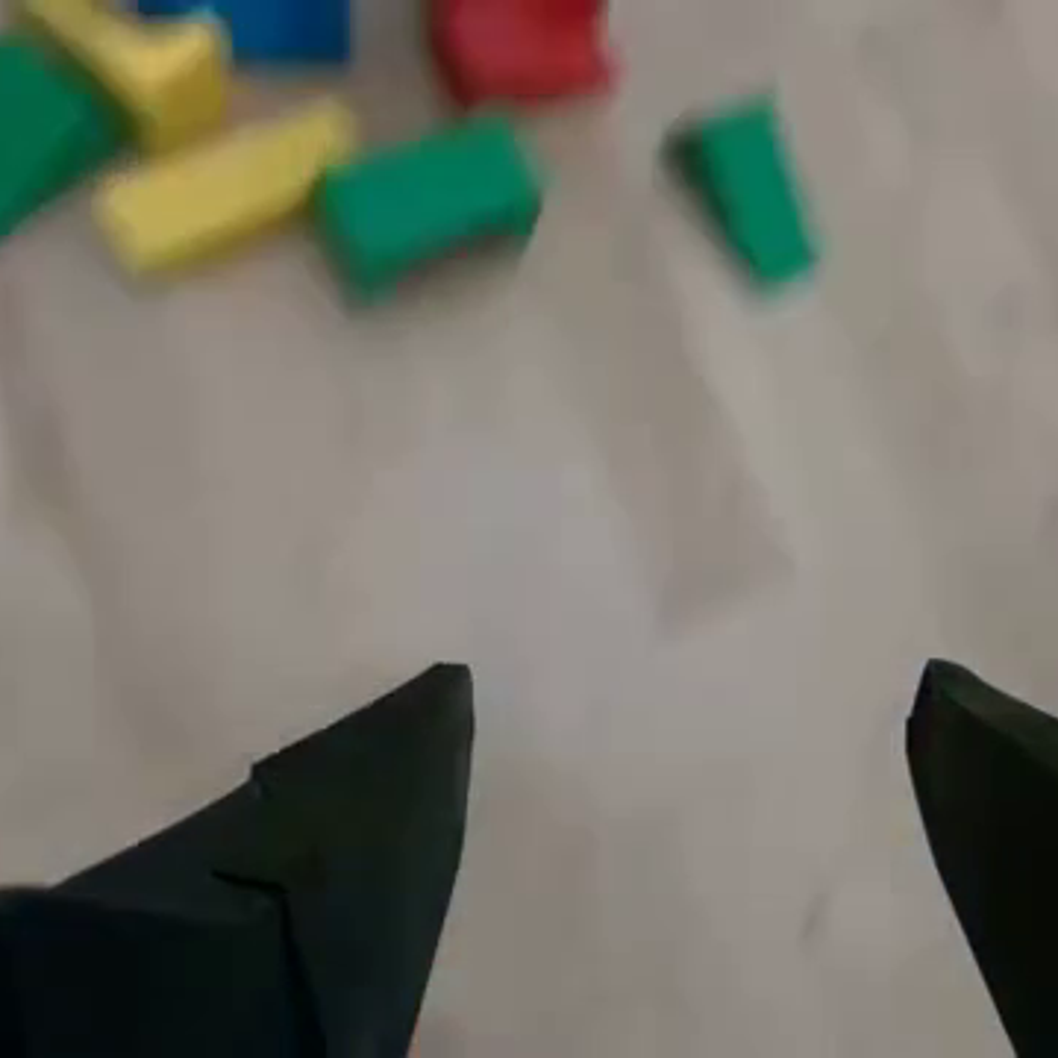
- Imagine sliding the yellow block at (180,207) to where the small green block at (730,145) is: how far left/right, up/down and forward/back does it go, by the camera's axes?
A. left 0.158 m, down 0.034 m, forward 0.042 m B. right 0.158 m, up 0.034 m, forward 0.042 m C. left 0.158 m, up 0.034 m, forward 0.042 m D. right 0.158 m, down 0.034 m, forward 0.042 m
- B
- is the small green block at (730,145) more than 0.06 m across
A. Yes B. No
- B
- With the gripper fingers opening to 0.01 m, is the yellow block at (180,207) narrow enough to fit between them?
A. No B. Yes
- A
